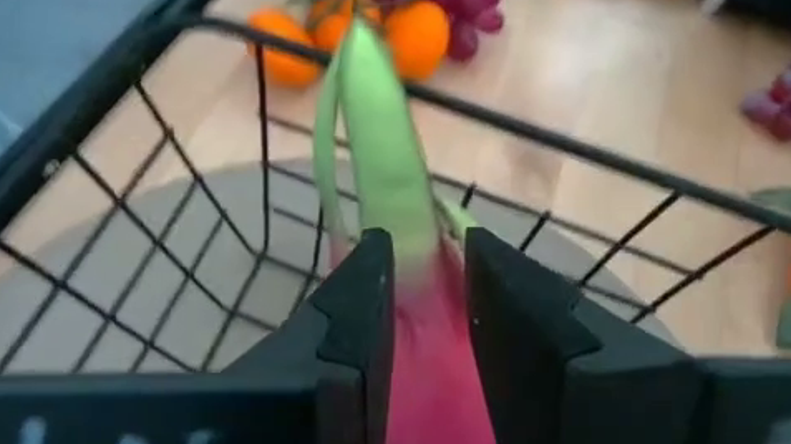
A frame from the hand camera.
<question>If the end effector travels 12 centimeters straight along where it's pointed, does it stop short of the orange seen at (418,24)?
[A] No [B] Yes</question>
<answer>B</answer>
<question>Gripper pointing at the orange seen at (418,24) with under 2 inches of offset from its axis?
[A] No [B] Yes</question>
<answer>B</answer>
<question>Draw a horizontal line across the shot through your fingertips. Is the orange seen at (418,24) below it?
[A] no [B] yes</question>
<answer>A</answer>
